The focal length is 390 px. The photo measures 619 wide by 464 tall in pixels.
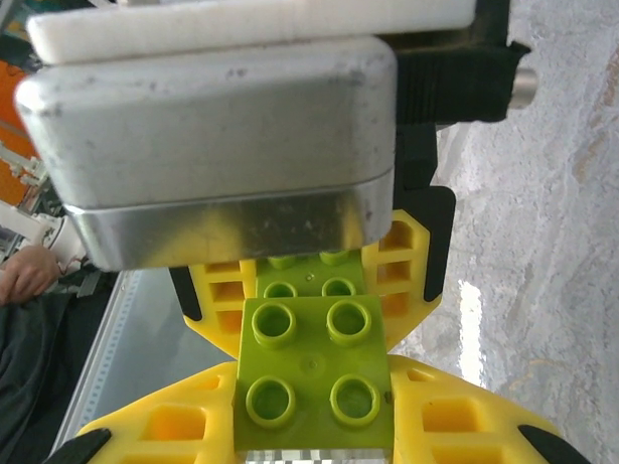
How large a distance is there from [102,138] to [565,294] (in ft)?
0.805

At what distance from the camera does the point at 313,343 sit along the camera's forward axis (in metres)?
0.083

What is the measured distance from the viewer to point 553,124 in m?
0.267

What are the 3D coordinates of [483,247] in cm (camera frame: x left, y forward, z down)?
(-11.7, 26.4, 1.0)

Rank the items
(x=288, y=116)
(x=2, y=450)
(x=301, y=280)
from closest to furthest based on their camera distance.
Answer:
(x=288, y=116), (x=301, y=280), (x=2, y=450)

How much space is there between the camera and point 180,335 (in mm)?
496

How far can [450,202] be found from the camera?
109 mm

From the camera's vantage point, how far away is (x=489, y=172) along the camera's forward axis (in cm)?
28.5

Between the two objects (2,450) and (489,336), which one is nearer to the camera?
(489,336)

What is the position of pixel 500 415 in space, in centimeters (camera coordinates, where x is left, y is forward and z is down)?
(-3.2, 6.5, 3.1)

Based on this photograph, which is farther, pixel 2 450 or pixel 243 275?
pixel 2 450

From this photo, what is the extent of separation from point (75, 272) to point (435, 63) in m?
1.049

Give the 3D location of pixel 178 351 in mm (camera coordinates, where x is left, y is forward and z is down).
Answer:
(162, 483, 148)

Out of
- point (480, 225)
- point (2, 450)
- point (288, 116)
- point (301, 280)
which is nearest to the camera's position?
point (288, 116)

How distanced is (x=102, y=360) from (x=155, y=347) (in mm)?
186

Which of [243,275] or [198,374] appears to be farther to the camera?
[243,275]

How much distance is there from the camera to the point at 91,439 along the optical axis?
60 millimetres

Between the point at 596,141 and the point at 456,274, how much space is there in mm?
118

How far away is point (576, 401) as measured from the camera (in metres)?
0.194

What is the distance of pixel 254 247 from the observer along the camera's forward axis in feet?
0.163

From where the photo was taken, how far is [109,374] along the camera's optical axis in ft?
1.964

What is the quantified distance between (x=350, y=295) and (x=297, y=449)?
0.037 m

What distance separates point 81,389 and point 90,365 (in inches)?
1.53
